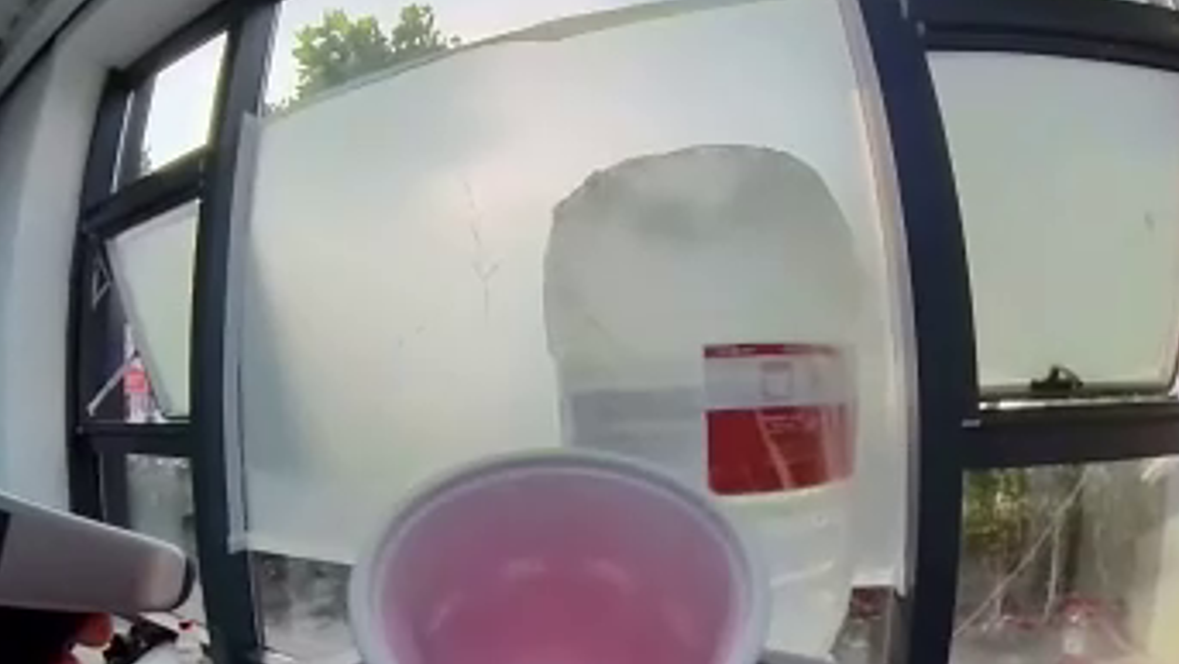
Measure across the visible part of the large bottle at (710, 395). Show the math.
Physical size ≈ 21.4 cm
Edges: (563, 389), (855, 402)
Size in the image = sqrt((855 - 563)^2 + (402 - 389)^2) = 292 px
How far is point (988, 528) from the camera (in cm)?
83.9
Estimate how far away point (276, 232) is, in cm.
130.0
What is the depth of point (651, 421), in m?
0.34
